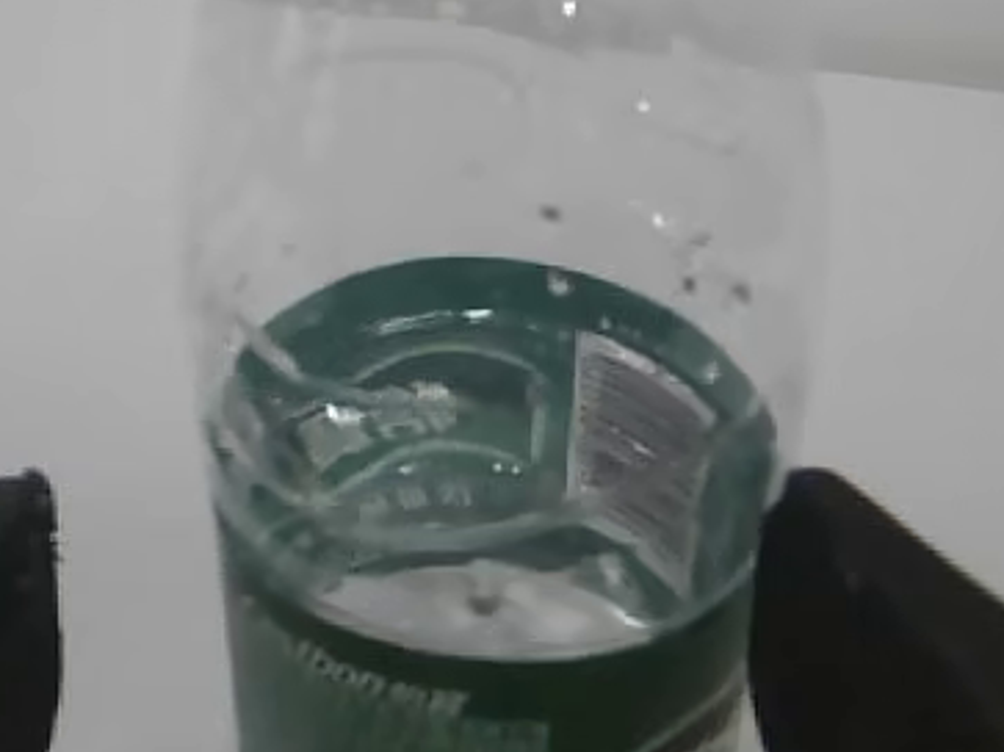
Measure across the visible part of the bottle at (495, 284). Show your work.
Physical size ~ 13.4 cm
Endpoints: (189, 284), (811, 284)
Apparent size = 811 - 189 = 622 px
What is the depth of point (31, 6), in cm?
40.7
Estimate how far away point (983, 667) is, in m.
0.08
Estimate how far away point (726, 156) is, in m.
0.34
